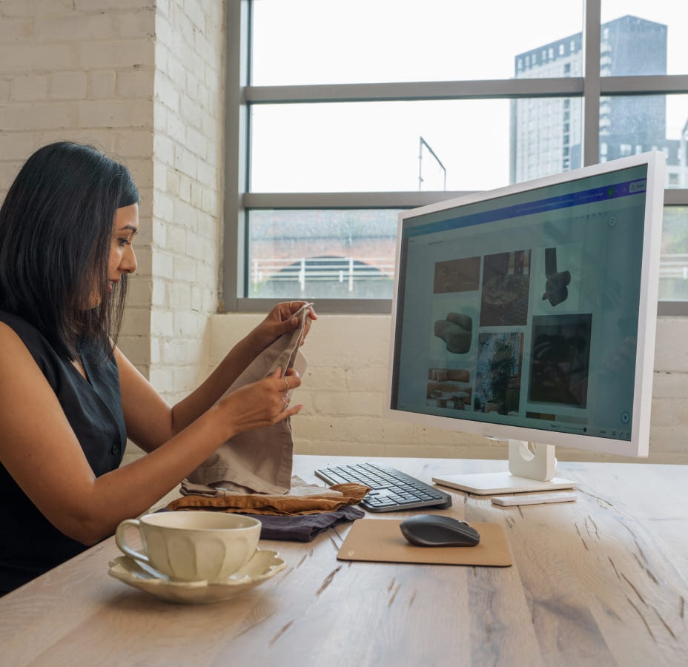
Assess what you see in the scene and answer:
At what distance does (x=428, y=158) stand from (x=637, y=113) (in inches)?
28.0

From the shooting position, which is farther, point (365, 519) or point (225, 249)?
point (225, 249)

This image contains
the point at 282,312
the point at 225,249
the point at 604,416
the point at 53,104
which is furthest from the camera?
the point at 225,249

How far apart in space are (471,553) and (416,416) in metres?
0.52

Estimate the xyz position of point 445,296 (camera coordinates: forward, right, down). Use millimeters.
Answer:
(1321, 185, -68)

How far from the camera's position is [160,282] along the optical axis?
212 centimetres

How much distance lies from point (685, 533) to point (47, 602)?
0.80 m

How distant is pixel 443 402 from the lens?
4.33 feet

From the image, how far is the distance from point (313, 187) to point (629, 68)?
115 centimetres

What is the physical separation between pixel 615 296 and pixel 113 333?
101 centimetres

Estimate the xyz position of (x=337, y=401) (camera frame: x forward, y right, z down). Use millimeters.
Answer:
(2387, -21, 222)

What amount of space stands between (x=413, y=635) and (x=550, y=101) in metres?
2.28

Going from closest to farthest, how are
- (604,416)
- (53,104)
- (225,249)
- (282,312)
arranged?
(604,416) < (282,312) < (53,104) < (225,249)

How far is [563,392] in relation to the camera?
108 cm

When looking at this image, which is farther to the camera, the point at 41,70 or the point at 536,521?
the point at 41,70

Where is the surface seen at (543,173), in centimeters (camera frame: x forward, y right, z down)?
(251, 69, -55)

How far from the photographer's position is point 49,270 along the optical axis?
1.16m

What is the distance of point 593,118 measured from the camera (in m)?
2.44

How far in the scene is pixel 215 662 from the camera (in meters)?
0.56

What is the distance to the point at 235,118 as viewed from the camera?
2607mm

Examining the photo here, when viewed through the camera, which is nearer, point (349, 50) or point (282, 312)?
point (282, 312)

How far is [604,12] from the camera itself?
2.47 m

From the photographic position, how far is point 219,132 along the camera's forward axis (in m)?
2.57
